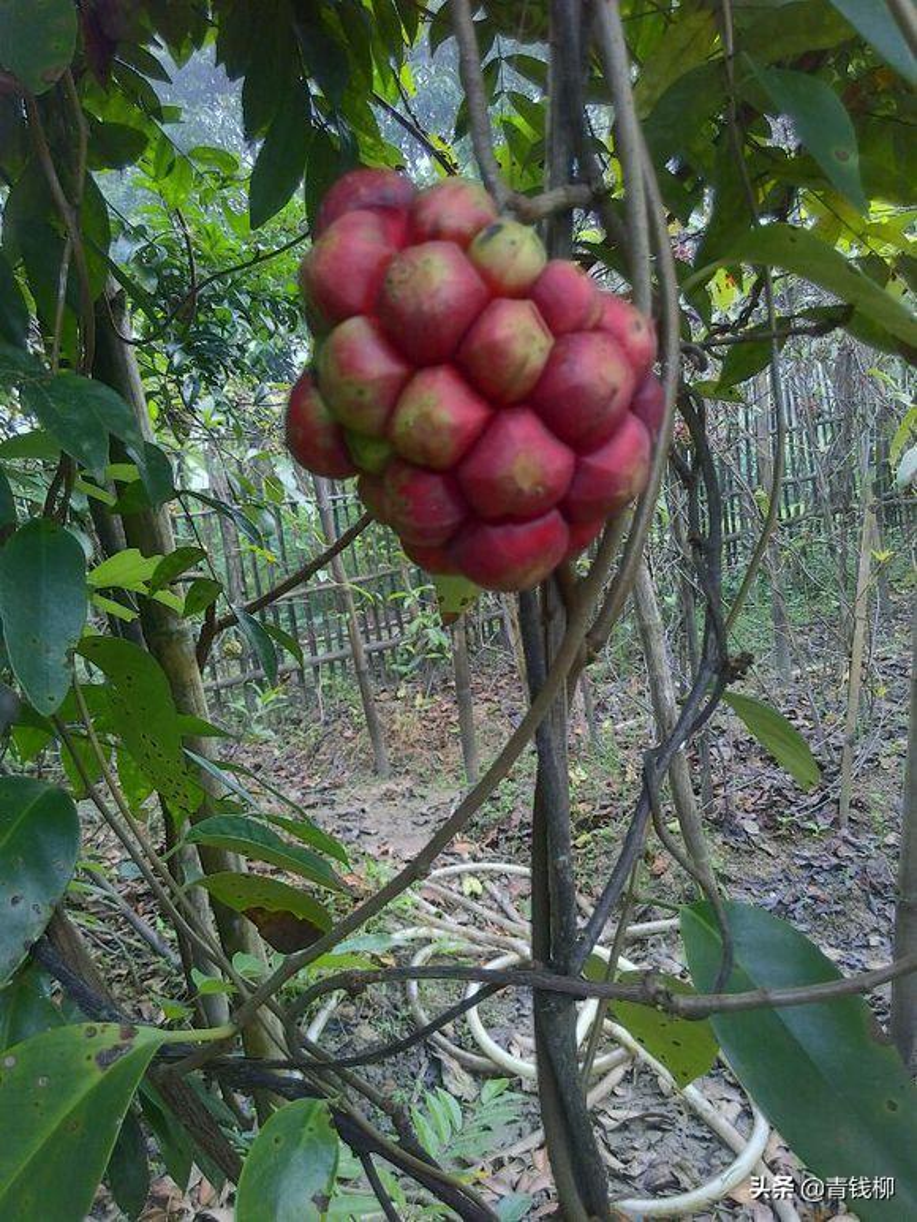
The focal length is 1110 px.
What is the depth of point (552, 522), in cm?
33.6
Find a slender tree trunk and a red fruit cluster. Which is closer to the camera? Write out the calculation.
Slender tree trunk: pixel (176, 650), depth ≈ 74.6 cm
Red fruit cluster: pixel (470, 381), depth ≈ 32.9 cm
Compare the depths: 32.9 < 74.6
Closer: red fruit cluster
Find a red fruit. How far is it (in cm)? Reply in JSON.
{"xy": [430, 301], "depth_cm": 32.4}
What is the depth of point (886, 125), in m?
0.581
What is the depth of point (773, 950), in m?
0.458
